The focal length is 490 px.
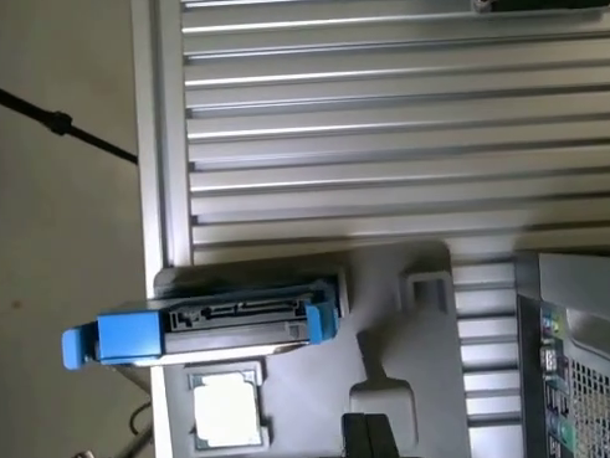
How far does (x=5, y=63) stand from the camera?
1278mm

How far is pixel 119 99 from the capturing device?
48.97 inches

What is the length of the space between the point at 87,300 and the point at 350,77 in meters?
1.08

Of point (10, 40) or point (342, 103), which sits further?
point (10, 40)

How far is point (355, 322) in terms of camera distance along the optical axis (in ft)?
1.15

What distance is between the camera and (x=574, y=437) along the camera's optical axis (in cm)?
28.6

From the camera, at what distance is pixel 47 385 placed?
123.0cm

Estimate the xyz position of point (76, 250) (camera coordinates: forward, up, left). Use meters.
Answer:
(1.237, -0.053, 0.567)

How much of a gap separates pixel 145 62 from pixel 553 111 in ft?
1.00

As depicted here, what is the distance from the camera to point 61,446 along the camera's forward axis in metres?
1.22

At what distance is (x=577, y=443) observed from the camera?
0.929 feet

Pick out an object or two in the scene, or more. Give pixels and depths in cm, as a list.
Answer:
- disk (237,320): 20.8 cm
- slatted metal table (429,103): 35.9 cm
- grey holder tray (410,349): 34.7 cm
- square silver processor chip (226,410): 34.0 cm

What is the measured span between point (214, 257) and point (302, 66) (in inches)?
6.15

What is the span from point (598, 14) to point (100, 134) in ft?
3.78

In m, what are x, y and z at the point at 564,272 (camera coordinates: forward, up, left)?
(0.261, -0.024, -0.143)

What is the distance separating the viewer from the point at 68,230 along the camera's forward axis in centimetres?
124.1

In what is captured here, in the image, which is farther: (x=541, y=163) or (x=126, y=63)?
(x=126, y=63)

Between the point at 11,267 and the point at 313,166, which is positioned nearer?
the point at 313,166
